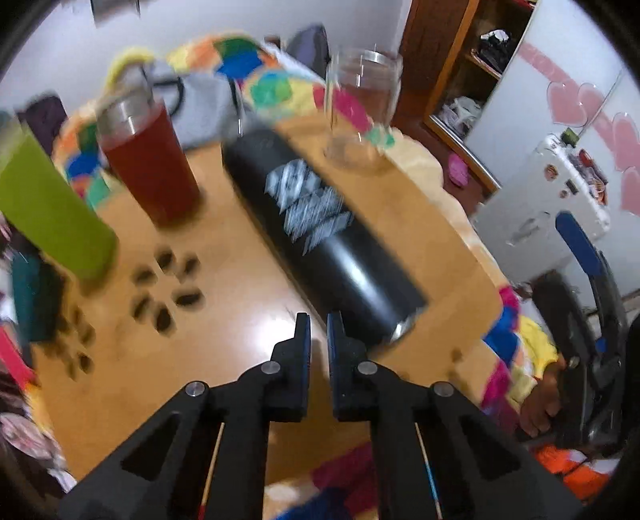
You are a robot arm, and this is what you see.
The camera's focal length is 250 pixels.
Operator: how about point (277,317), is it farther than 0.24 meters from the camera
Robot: no
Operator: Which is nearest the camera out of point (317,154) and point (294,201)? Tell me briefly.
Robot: Point (294,201).
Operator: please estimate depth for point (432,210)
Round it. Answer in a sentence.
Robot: The camera is 0.24 meters from point (432,210).
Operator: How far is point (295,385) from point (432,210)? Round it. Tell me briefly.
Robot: About 0.22 meters.
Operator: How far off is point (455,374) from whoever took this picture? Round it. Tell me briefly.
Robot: 0.20 meters from the camera.
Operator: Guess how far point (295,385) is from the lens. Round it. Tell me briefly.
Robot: 0.07 meters.
